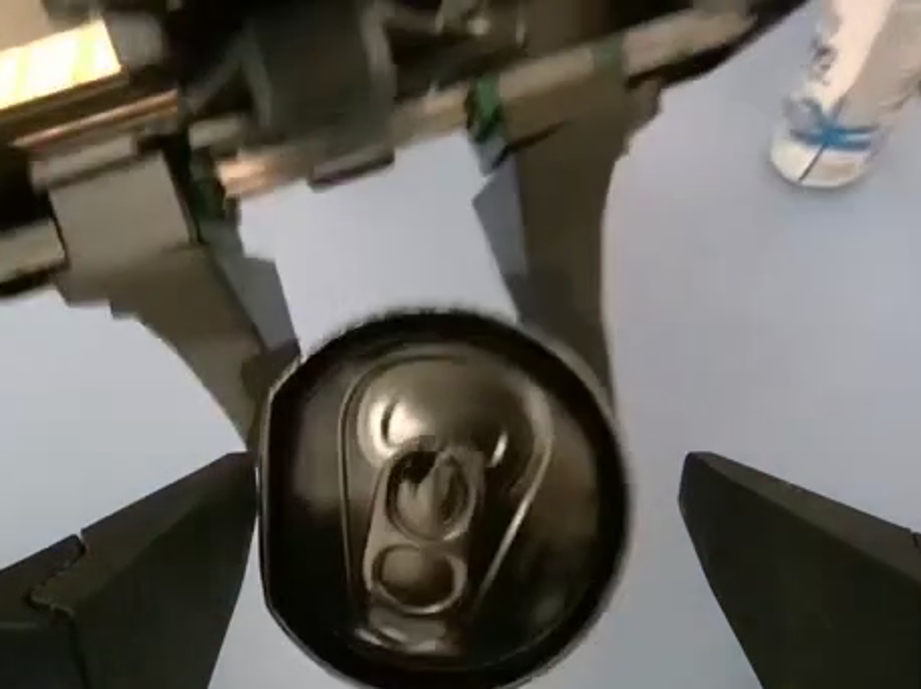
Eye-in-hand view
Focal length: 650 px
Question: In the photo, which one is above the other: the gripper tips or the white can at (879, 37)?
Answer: the white can at (879, 37)

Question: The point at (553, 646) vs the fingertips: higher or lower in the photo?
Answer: lower

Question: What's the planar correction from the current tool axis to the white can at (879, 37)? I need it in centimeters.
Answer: 22.2cm right; 10.1cm up

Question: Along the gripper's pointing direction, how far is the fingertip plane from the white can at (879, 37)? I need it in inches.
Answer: about 10.3in

